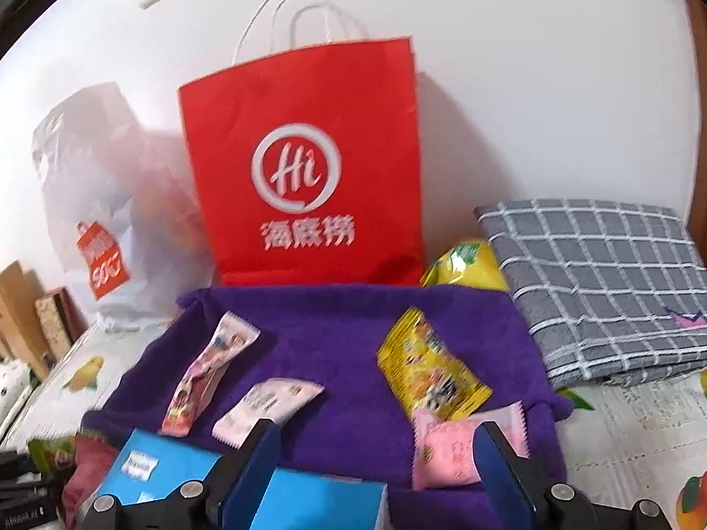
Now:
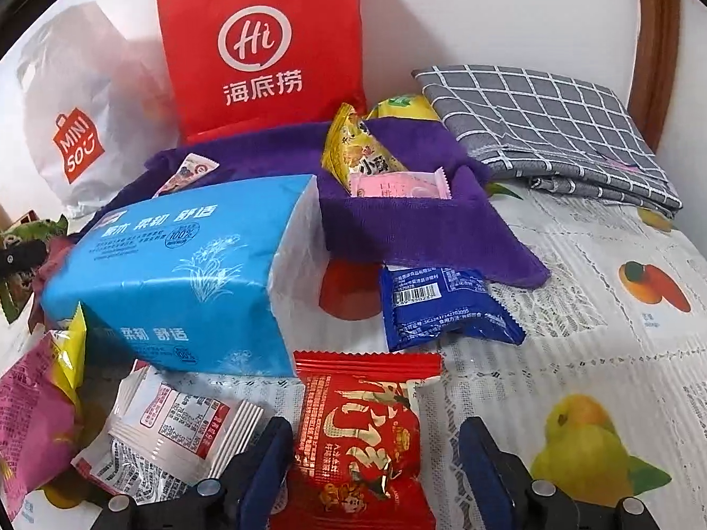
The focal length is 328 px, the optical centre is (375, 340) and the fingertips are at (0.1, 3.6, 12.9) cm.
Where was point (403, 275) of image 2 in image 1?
out of view
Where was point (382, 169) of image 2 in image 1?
[451, 396]
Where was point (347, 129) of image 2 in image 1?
[413, 346]
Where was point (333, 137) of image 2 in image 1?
[394, 342]
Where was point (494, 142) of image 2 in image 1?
[572, 338]
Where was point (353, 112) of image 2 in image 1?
[420, 318]
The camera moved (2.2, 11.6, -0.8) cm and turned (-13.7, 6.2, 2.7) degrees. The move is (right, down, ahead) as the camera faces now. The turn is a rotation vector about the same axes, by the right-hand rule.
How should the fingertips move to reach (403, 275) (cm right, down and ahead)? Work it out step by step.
Same point in image 1: out of view, so can't triangulate
Depth by eye ≈ 16.5 cm
Right of the camera = (x - centre x) · depth / focal length = (403 - 375) · 16.5 / 328 = 1.4 cm
Down from the camera = (y - centre y) · depth / focal length = (275 - 340) · 16.5 / 328 = -3.3 cm
Offset = (right, down, depth) - fingertips = (1.4, -3.3, 16.5) - (0.1, 3.6, 12.9) = (1.3, -6.9, 3.6) cm
Would closing now pinch that exact spot? no
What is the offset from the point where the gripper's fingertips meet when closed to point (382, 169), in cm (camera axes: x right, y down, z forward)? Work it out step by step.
Same point in image 1: (451, 396)
Lens distortion: too large to triangulate
Depth by eye ≈ 23.1 cm
Right of the camera ≈ 0.5 cm
Down from the camera ≈ -13.3 cm
Offset = (right, down, depth) - fingertips = (0.5, -13.3, 23.1) - (0.1, 3.6, 12.9) = (0.4, -16.9, 10.2) cm
Would closing now pinch that exact spot? no
